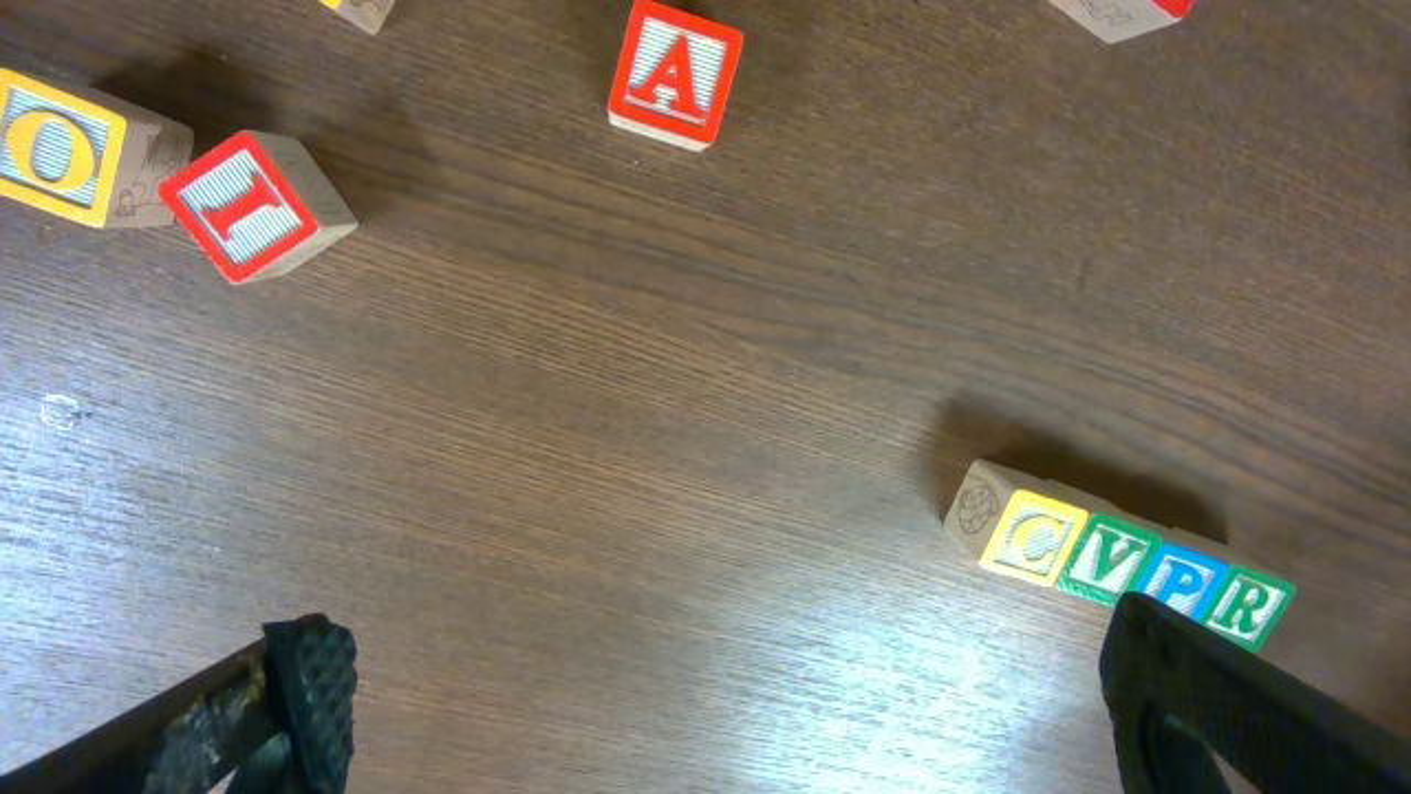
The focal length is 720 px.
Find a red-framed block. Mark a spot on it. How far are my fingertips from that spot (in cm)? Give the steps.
Where the fingertips would meet: pixel (699, 652), depth: about 9.5 cm
Red-framed block: pixel (677, 62), depth: about 18.9 cm
Ahead = object depth - fingertip depth = 18.9 - 9.5 = 9.4 cm
Right of the fingertips: about -0.7 cm
Down from the fingertips: about -12.3 cm
Straight-line distance = sqrt(ahead^2 + right^2 + down^2) = sqrt(9.4^2 + (-0.7)^2 + (-12.3)^2) = 15.5 cm
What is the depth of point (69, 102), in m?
0.176
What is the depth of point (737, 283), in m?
0.237
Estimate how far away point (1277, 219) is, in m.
0.251
